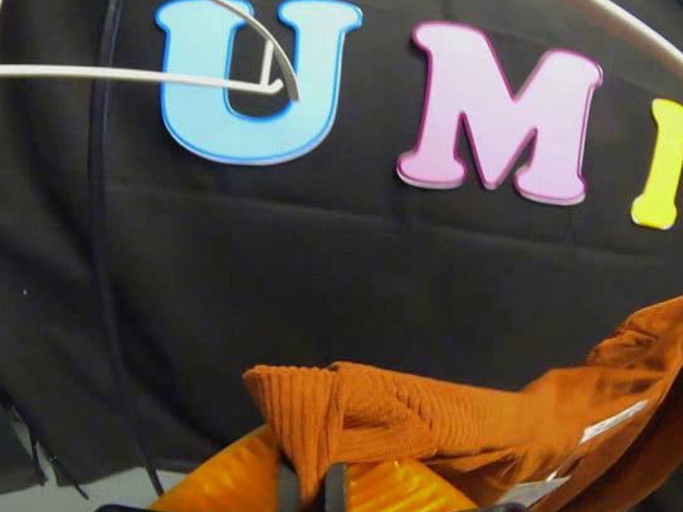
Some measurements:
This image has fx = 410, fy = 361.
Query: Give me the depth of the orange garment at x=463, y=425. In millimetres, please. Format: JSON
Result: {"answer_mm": 124}
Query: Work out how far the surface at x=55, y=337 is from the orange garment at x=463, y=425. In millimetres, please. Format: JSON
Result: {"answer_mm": 897}
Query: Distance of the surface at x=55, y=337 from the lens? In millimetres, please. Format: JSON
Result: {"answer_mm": 709}
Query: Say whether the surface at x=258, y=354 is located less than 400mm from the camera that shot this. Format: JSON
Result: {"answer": false}
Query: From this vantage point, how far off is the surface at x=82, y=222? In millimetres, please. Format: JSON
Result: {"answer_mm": 624}
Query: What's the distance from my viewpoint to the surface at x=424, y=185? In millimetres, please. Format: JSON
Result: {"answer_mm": 595}
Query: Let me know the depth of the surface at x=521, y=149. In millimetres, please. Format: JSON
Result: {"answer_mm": 593}
